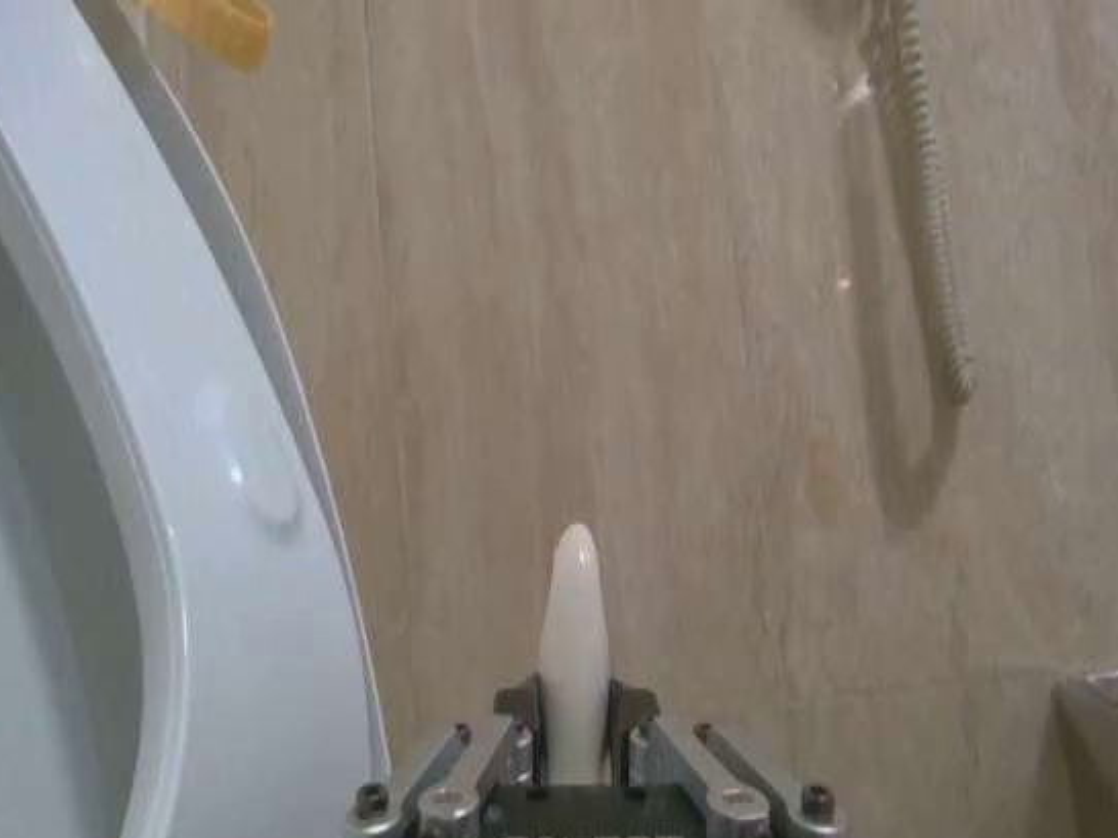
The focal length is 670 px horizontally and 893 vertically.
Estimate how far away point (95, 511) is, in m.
0.190
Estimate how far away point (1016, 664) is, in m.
0.463
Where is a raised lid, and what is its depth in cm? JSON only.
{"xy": [13, 519], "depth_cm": 18.8}
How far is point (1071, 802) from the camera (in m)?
0.450
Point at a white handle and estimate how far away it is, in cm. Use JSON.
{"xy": [574, 603], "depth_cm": 20.9}
